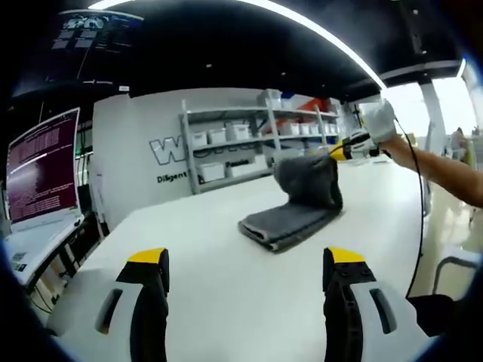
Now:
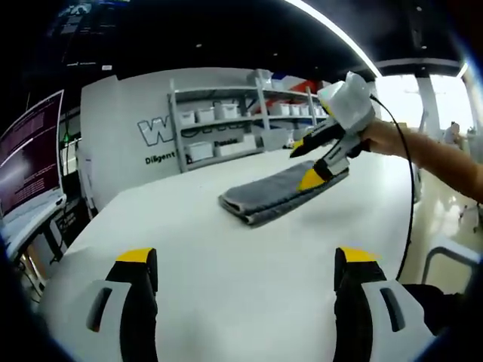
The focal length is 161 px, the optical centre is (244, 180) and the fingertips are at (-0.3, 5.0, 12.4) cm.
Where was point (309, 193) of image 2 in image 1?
[326, 218]
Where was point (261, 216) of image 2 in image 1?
[284, 243]
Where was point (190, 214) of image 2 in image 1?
[211, 240]
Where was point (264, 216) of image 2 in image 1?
[287, 243]
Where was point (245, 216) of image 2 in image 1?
[269, 243]
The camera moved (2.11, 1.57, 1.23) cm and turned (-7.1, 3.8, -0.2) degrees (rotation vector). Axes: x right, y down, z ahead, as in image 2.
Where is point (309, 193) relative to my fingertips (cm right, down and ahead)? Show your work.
Match in image 1: (326, 218)
Lens distortion: too large to triangulate
Estimated depth ≈ 31.8 cm
Right of the camera ≈ 13.5 cm
Down from the camera ≈ 2.7 cm
Offset = (right, down, depth) - fingertips = (13.5, 2.7, 31.8) - (-0.3, 5.0, 12.4) = (13.8, -2.3, 19.4) cm
Between the fingers? no
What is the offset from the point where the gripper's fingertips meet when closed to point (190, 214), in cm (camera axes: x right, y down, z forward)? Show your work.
Match in image 1: (211, 240)
Lens distortion: too large to triangulate
Estimated depth ≈ 34.8 cm
Right of the camera ≈ -12.5 cm
Down from the camera ≈ 7.7 cm
Offset = (right, down, depth) - fingertips = (-12.5, 7.7, 34.8) - (-0.3, 5.0, 12.4) = (-12.2, 2.7, 22.4) cm
Between the fingers? no
